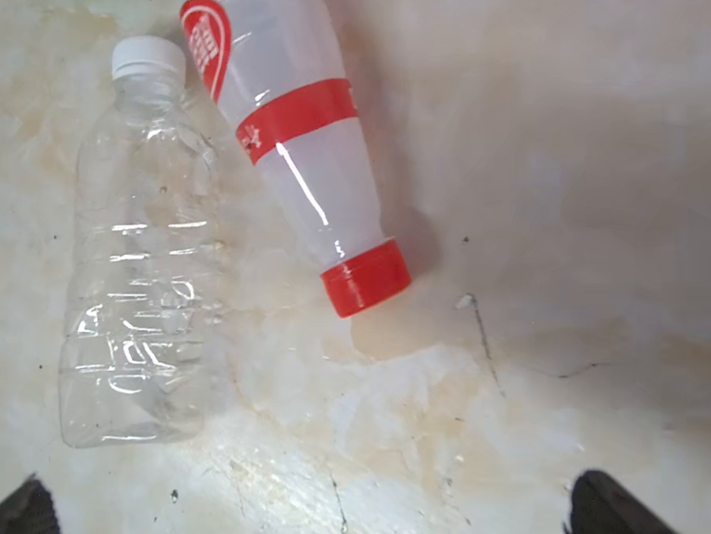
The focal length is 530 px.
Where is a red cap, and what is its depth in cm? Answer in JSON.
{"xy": [367, 280], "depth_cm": 18.3}
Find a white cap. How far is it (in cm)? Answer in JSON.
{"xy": [149, 58], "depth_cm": 22.9}
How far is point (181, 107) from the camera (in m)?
0.25
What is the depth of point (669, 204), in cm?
17.9
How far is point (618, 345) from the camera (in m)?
0.18
